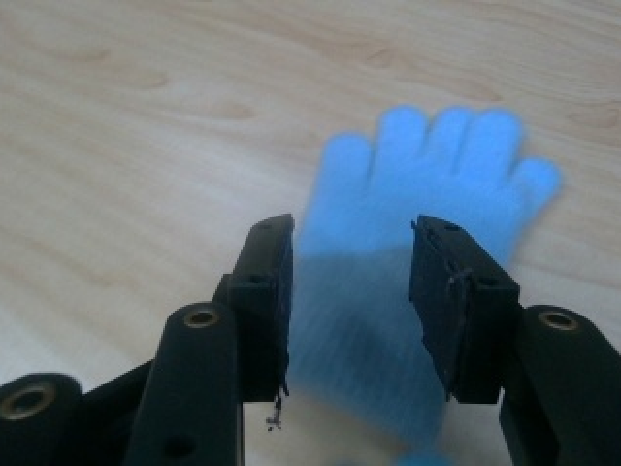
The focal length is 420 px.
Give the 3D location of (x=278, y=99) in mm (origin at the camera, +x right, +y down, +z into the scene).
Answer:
(-15, -62, 195)

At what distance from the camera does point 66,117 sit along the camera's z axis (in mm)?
201

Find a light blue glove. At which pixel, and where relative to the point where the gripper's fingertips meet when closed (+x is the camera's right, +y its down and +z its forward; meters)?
(445,164), offset (0.042, -0.033, 0.048)

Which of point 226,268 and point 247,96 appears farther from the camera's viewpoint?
point 247,96

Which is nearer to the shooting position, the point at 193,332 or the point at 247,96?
the point at 193,332

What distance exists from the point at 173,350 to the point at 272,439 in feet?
0.269

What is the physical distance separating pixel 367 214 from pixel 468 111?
69 millimetres

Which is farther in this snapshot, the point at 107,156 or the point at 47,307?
the point at 107,156

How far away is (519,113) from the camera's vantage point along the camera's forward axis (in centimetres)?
18.1

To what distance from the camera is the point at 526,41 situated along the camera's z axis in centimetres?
20.1

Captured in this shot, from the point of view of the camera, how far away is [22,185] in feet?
0.604

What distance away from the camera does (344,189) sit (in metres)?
0.162

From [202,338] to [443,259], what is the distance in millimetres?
48

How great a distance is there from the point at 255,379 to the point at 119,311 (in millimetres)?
96

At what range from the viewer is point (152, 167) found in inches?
7.19

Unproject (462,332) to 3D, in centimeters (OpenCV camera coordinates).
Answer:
(2.7, 1.8, 7.5)

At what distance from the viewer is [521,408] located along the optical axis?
6.3cm

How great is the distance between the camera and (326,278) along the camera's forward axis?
141mm
